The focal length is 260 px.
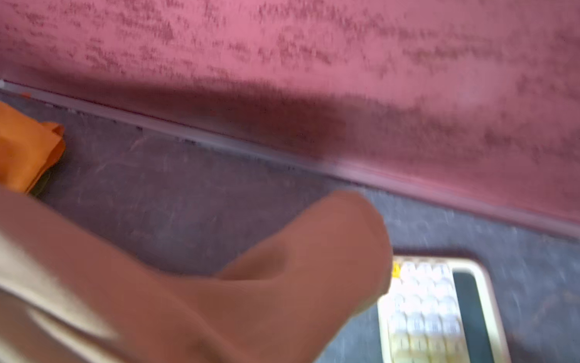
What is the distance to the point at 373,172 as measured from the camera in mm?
422

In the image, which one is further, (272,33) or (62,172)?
(62,172)

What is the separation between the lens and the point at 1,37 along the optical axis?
363mm

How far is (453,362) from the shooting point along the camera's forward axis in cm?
30.5

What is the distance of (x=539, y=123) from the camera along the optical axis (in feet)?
0.92

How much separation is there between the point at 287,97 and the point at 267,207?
155 mm

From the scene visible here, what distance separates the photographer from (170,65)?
32.5cm

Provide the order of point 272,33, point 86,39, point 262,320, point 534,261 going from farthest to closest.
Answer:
point 534,261, point 86,39, point 272,33, point 262,320

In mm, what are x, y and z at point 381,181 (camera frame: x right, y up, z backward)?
(136, 0, -419)

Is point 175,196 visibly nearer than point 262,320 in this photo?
No

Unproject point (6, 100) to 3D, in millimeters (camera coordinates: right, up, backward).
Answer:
(-600, 162, -476)

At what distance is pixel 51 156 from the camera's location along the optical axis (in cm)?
39.0

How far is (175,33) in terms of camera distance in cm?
27.9

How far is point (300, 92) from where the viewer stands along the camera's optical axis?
12.35 inches

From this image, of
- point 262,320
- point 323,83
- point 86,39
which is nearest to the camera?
point 262,320

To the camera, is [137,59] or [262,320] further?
[137,59]

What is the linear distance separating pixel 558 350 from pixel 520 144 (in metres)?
0.23

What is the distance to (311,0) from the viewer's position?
8.70 inches

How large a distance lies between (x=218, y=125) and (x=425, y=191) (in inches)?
13.11

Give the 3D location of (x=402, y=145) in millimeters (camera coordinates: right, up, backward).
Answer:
(140, 42, -355)

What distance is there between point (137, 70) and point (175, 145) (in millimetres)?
126

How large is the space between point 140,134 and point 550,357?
2.081 ft

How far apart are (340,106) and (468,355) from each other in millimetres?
292
